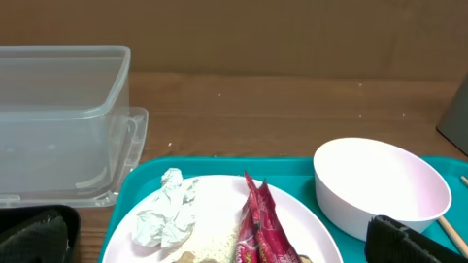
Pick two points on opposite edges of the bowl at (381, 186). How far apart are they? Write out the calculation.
Actual span ≈ 11.9 cm
Opposite edges: (317, 195), (440, 176)
Span in pixels = √((440 - 317)² + (195 - 176)²) = 124 px
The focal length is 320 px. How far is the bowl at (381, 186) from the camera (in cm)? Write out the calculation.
Depth = focal length · actual span / span in pixels = 320 · 11.9 / 124 = 30.7 cm
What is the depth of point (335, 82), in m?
0.594
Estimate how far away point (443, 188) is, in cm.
28.5
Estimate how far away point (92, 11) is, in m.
0.559
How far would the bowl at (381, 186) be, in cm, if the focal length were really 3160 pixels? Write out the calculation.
Depth = focal length · actual span / span in pixels = 3160 · 11.9 / 124 = 303.3 cm
